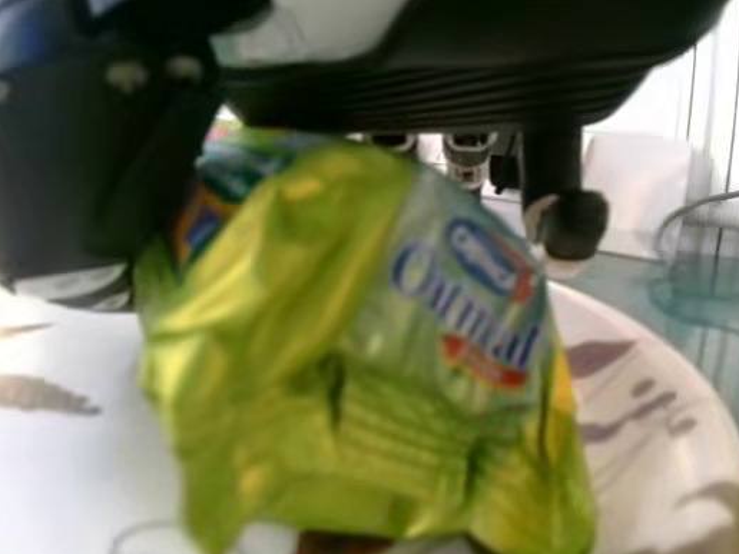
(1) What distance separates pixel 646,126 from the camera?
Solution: roughly 44.0 cm
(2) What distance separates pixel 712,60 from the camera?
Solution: roughly 39.5 cm
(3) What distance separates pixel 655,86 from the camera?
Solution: roughly 43.0 cm
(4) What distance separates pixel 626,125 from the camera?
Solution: roughly 44.9 cm
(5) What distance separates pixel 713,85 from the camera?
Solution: roughly 39.9 cm
